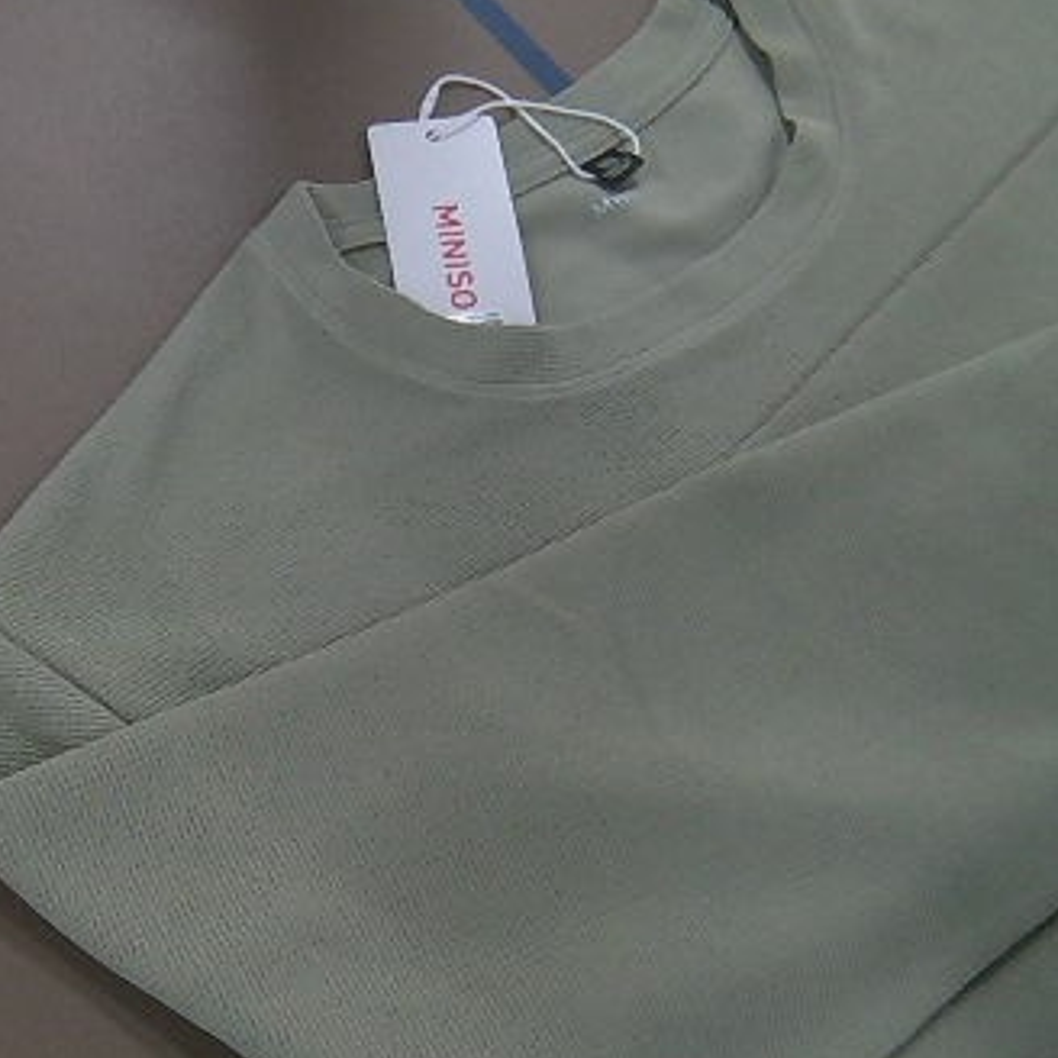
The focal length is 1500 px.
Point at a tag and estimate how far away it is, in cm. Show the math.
Position in the image: (446, 198)
Edge pixels: (389, 236), (516, 212)
Apparent size = √((516 - 389)² + (236 - 212)²) = 129 px
True size ≈ 4.0 cm
Distance = focal length · true size / apparent size = 1500 · 4.0 / 129 = 46.5 cm
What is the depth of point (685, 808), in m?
0.396
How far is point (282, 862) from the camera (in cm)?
38.5
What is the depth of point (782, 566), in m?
0.423
